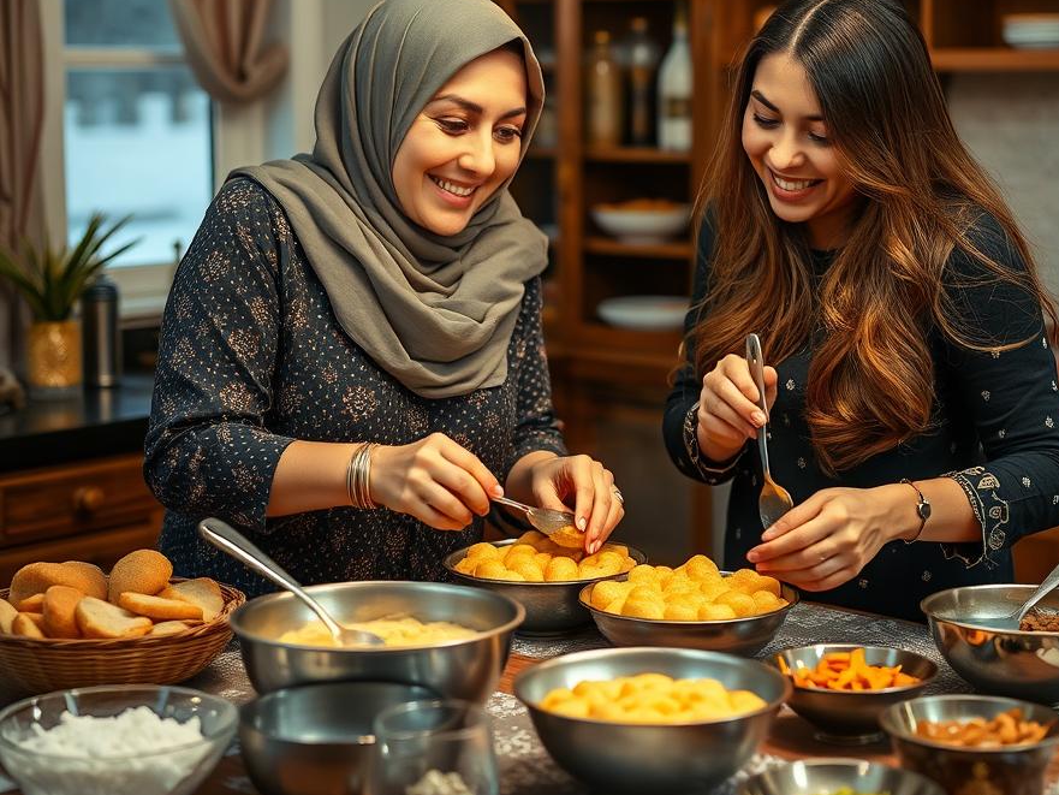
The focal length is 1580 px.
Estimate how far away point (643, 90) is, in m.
4.40
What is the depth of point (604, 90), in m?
4.42
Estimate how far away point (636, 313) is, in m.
4.36
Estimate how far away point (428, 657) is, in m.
1.39
